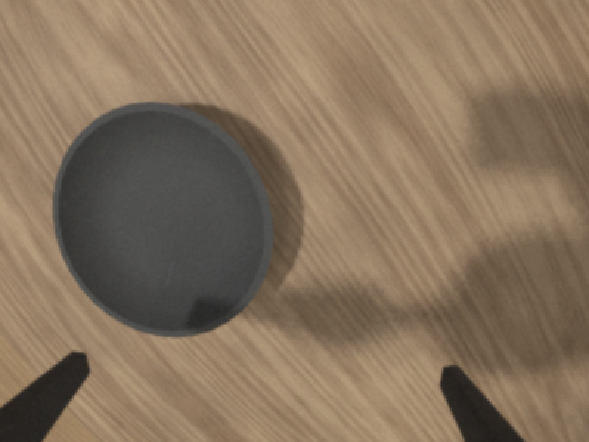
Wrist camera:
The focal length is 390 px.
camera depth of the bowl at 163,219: 149 mm
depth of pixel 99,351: 173 mm
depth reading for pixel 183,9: 132 mm
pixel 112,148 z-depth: 137 mm
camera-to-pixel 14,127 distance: 147 mm
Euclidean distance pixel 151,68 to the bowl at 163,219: 59 mm
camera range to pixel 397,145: 141 mm
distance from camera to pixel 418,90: 135 mm
